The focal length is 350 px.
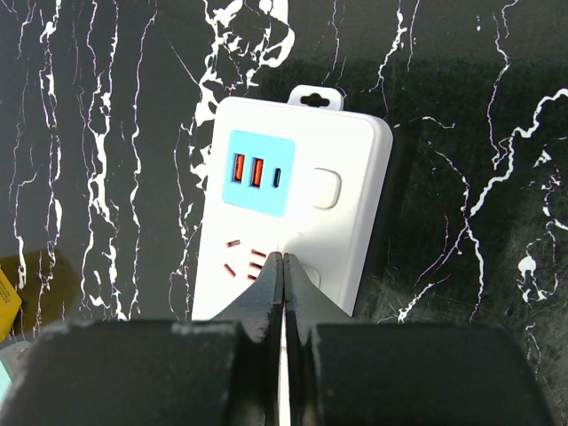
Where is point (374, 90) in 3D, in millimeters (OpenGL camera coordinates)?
(39, 57, -156)

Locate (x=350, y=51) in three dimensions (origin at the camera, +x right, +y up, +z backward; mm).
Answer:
(29, 76, -158)

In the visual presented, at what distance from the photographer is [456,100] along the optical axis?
0.463ft

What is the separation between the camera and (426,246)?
0.505 feet

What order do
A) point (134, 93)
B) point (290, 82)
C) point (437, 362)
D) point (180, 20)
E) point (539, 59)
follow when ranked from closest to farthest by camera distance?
point (437, 362)
point (539, 59)
point (290, 82)
point (180, 20)
point (134, 93)

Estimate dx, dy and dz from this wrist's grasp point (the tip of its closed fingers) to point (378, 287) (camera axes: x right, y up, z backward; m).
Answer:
(0.045, -0.015, -0.017)

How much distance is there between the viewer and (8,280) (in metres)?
0.334

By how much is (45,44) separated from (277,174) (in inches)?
9.44

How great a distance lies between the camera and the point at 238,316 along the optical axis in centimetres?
8.2

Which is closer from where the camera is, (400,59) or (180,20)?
(400,59)

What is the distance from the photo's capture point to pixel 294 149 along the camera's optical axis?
0.462 feet

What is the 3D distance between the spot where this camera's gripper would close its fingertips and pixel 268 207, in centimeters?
2.4

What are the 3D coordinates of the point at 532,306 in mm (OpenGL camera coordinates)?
(99, -36, -138)

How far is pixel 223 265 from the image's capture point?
168 millimetres

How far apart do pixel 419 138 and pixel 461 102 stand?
0.021 metres

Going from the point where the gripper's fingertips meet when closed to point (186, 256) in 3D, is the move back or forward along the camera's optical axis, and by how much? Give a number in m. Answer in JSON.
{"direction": "forward", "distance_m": 0.072}

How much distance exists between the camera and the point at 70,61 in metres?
0.250

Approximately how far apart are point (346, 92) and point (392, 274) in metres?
0.088

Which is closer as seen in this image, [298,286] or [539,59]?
[298,286]

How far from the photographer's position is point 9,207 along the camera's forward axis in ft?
1.040

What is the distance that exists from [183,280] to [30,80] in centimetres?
21.1

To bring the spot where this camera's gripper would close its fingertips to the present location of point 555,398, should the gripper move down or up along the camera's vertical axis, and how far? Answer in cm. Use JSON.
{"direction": "down", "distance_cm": 5.4}

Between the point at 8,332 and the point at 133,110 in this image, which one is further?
the point at 8,332

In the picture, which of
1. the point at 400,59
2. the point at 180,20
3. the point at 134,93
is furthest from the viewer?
the point at 134,93

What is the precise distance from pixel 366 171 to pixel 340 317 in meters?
0.066

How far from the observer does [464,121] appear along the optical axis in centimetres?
14.1

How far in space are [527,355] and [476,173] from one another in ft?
0.255
